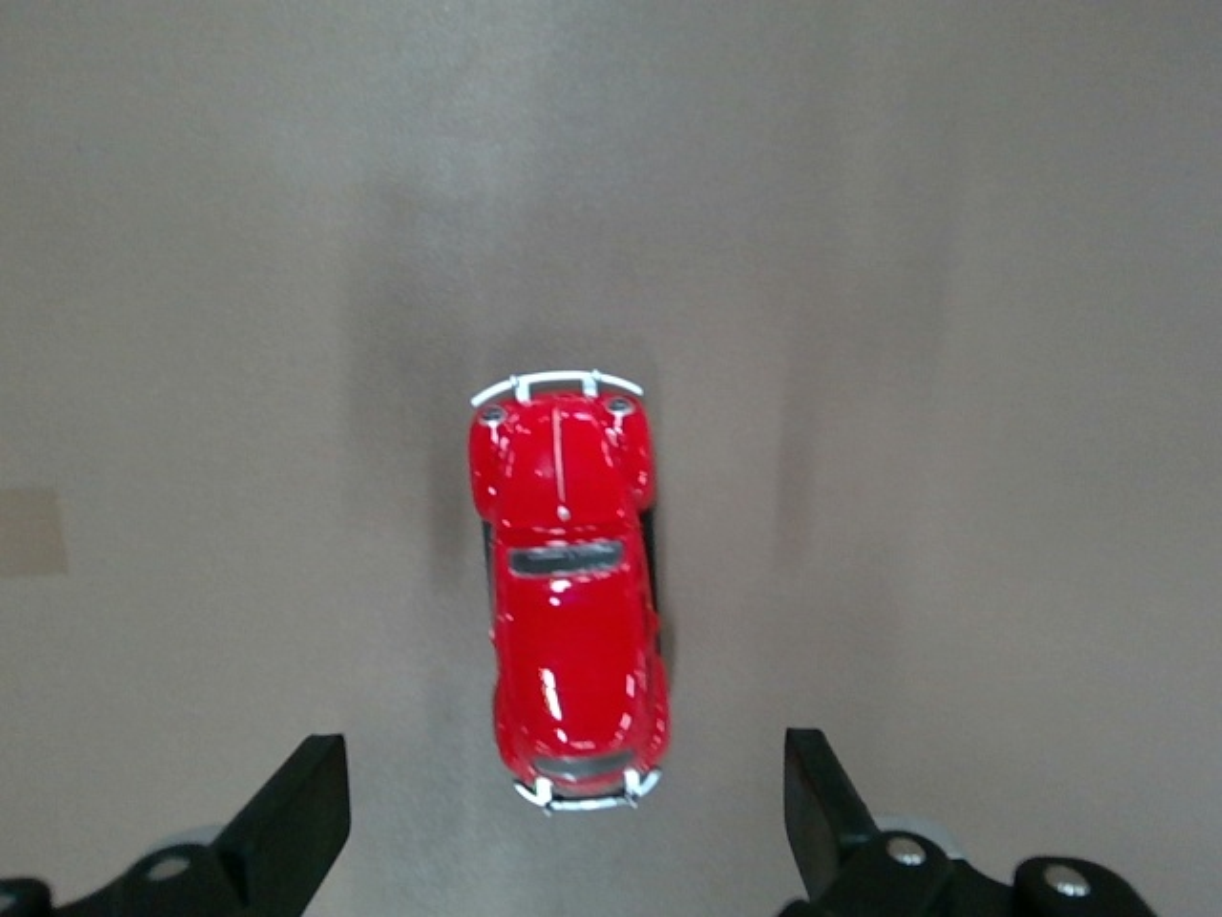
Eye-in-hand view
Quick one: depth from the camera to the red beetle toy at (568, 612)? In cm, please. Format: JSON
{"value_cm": 17.1}
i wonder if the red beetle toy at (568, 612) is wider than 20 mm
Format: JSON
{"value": true}
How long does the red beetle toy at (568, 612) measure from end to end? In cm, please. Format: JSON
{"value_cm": 11.6}
